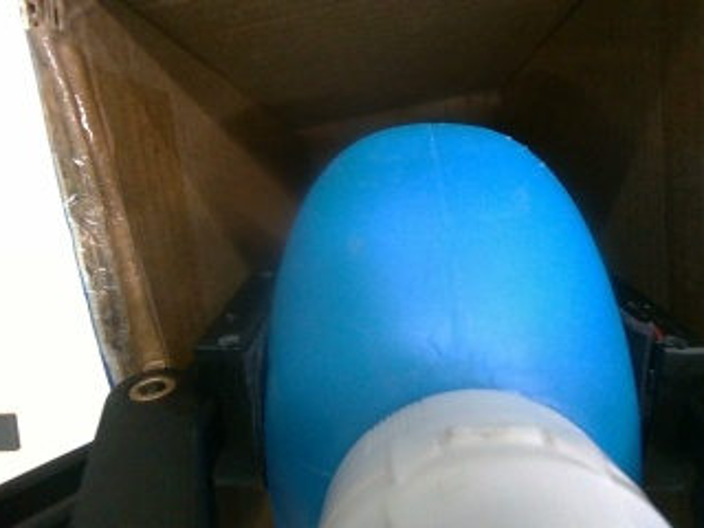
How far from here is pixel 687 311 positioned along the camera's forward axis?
7.3 centimetres

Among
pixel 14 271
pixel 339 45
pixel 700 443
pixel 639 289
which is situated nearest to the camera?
pixel 700 443

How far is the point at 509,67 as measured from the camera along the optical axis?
0.16m

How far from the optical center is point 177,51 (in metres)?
0.10

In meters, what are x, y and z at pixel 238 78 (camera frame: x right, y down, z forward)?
(-0.029, -0.048, 0.124)

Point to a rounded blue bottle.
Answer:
(445, 273)

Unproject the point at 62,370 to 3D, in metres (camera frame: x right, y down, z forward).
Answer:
(-0.156, 0.058, 0.268)

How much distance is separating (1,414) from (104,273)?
0.28m

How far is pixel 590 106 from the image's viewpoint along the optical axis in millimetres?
112

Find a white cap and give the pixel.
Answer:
[489, 463]

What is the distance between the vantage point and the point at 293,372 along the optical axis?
0.225ft

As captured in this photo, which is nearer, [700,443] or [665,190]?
[700,443]

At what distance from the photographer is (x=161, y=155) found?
85 mm

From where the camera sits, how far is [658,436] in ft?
0.23

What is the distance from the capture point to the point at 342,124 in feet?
0.68

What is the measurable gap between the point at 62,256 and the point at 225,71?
19.0 cm

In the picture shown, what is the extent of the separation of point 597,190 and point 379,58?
0.226 ft

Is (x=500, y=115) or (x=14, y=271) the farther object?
(x=14, y=271)

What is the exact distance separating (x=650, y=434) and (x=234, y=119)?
0.370ft
